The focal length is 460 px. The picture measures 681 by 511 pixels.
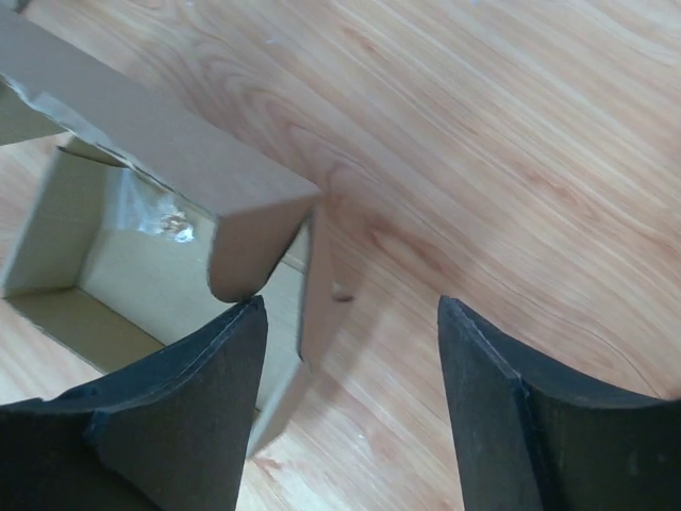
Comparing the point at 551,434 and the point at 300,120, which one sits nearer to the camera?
the point at 551,434

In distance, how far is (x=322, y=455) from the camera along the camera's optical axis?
0.278m

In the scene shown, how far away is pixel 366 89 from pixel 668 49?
0.170 meters

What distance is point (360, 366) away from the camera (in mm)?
275

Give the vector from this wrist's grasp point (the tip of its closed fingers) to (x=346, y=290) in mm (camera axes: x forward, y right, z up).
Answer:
(128, 6, -4)

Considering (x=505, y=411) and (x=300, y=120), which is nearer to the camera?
(x=505, y=411)

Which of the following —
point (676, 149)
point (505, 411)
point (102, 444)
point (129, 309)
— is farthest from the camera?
point (129, 309)

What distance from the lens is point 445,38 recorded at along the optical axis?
0.269 metres

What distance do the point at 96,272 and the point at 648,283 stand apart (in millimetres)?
341

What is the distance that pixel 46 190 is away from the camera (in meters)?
0.278

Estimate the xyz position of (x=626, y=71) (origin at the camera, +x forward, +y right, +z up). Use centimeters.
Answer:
(25.0, 16.1, 10.3)

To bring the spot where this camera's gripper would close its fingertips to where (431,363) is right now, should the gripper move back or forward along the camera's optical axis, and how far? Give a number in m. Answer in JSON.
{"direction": "forward", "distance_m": 0.118}

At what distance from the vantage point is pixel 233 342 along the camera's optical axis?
0.113m

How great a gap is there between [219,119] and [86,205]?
0.343 ft

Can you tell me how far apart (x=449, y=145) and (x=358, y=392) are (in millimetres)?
157

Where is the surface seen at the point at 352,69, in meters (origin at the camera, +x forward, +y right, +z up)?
(0.280, 0.008, 0.114)

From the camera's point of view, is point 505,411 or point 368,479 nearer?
point 505,411

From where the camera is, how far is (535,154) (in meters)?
0.258

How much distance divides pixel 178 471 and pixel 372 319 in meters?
0.201

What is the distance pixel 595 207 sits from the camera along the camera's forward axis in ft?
0.825

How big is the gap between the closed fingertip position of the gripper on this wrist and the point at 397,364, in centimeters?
13.5

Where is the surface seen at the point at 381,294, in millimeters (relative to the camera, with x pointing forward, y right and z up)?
(274, 25, -23)

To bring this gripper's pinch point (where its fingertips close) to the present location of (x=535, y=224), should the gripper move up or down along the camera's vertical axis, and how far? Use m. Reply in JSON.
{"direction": "up", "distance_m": 0.035}

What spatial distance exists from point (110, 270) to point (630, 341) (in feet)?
1.059

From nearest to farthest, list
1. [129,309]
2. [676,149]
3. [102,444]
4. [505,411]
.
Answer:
[102,444]
[505,411]
[676,149]
[129,309]

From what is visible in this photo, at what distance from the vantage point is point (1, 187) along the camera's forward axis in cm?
32.7

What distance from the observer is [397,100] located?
0.274m
